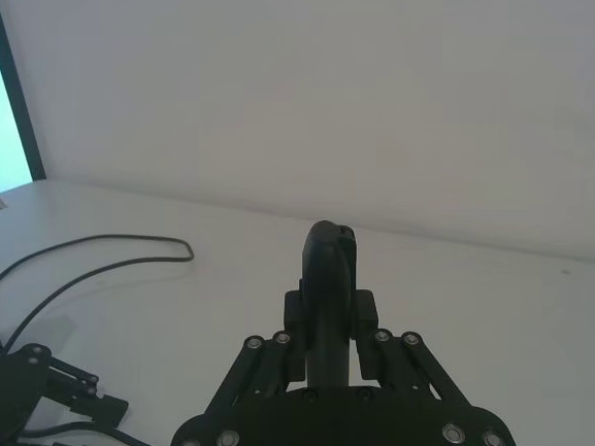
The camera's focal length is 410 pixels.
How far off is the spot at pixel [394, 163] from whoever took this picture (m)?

About 0.534 m from the camera.

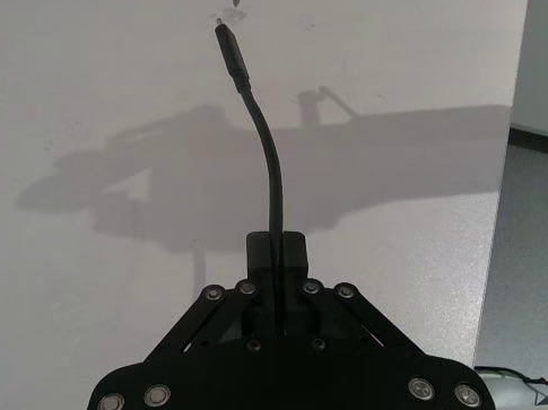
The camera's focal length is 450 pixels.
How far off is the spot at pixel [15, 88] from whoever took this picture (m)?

About 0.328 m from the camera.

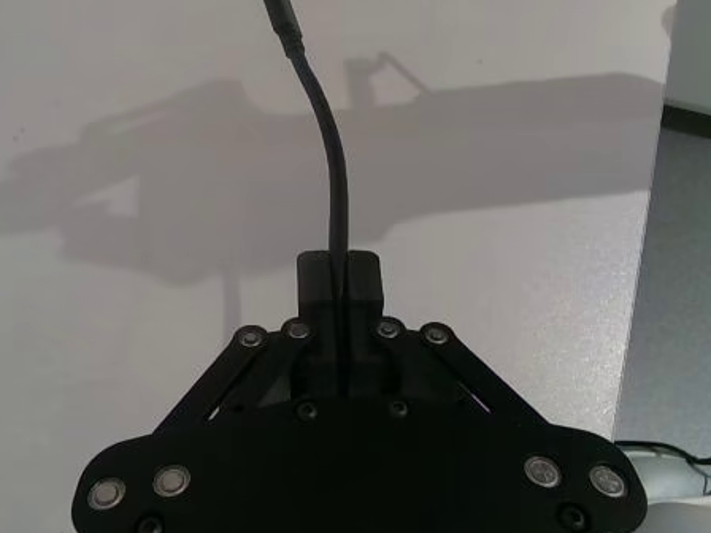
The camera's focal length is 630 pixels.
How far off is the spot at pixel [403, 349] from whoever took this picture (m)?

About 0.150 m from the camera.

